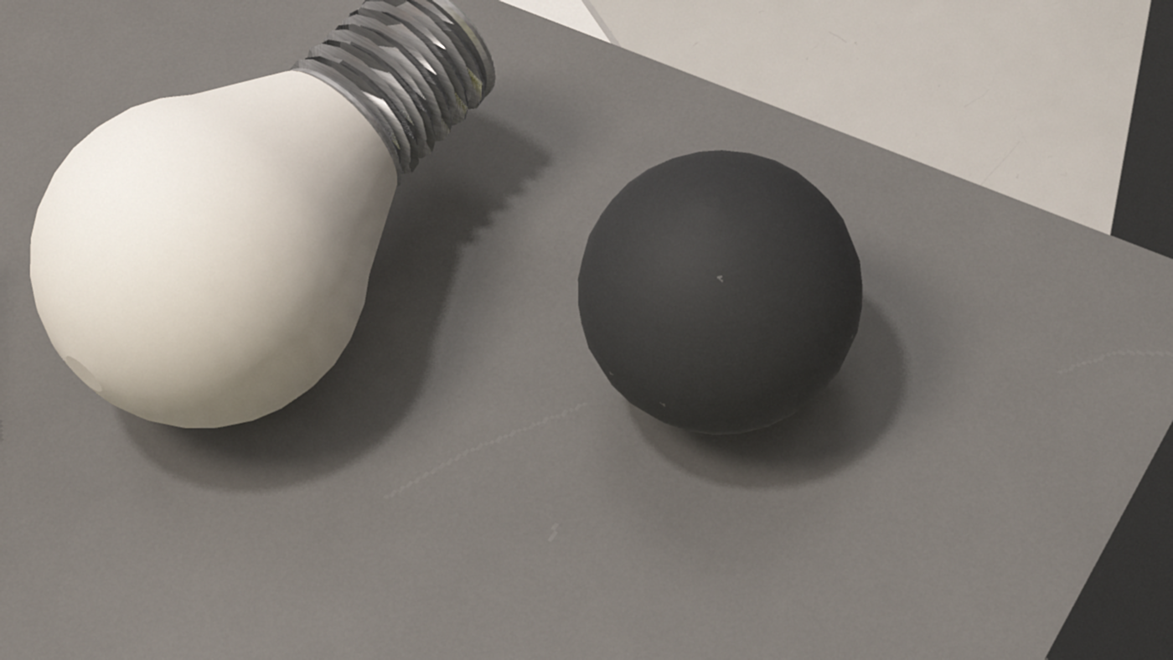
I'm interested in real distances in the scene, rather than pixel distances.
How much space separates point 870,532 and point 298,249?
9.5 cm

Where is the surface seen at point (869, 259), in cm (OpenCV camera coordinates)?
(4.6, -1.2, 33.7)

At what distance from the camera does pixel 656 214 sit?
0.963 feet

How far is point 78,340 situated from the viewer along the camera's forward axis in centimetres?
30.0

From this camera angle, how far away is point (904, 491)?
31.1 cm

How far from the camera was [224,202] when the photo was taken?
29.4 cm

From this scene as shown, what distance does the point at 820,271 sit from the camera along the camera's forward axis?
293 mm

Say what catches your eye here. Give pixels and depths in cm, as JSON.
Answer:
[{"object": "ball", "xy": [720, 291], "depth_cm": 28.8}]

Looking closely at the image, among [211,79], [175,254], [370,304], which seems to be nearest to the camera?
[175,254]

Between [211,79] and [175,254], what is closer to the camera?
[175,254]

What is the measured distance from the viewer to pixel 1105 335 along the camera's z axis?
12.74 inches

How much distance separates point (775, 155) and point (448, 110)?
5.9cm

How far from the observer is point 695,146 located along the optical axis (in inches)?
13.97

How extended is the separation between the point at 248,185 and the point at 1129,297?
0.459 ft

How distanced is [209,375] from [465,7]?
0.110 meters

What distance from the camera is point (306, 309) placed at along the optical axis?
301mm

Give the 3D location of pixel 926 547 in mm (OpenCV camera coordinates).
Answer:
(50, 32, 305)

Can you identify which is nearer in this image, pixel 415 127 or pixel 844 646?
pixel 844 646
